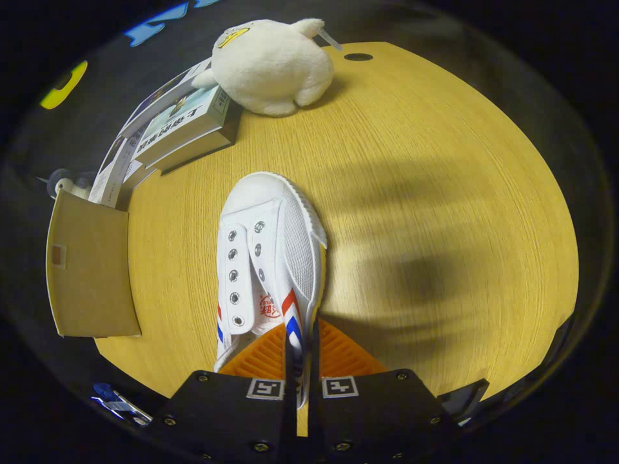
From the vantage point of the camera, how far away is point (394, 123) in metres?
0.193

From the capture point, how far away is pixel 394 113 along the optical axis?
0.196 meters

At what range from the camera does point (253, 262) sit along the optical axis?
0.466ft

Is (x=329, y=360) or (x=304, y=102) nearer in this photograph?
(x=329, y=360)

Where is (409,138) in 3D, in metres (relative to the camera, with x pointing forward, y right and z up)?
(0.184, 0.106, 0.114)

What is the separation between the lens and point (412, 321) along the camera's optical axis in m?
0.148

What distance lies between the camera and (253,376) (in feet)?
0.238

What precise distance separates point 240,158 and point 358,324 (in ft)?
0.818

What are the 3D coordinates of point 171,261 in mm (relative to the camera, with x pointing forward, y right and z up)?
(242, -188, -44)

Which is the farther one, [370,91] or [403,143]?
[370,91]

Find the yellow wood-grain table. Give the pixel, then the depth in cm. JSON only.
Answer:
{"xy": [432, 212], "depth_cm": 16.4}

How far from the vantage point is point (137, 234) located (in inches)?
11.30

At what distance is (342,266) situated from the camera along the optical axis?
0.177 meters

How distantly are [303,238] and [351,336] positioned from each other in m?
0.109

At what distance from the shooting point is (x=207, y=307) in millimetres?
208

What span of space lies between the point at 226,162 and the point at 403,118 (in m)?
0.227

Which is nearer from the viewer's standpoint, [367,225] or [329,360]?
[329,360]

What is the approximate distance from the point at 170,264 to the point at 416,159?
0.329m
